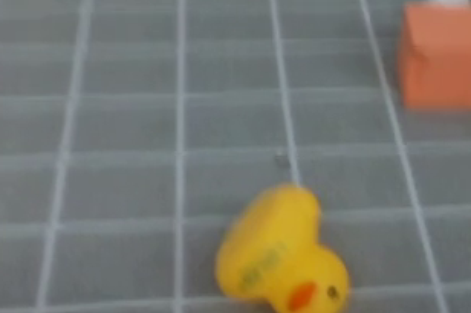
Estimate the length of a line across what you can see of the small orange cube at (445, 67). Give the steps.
Actual span ≈ 4.9 cm
Opposite edges: (445, 6), (445, 109)
Span in pixels = 109 - 6 = 103 px
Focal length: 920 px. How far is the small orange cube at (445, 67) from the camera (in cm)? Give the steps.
Depth = focal length * actual span / span in pixels = 920 * 4.9 / 103 = 43.8 cm
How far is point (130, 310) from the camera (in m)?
0.34
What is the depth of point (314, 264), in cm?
33.1
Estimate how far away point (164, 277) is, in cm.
35.4
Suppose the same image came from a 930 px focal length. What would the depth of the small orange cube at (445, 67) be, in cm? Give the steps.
Depth = focal length * actual span / span in pixels = 930 * 4.9 / 103 = 44.2 cm
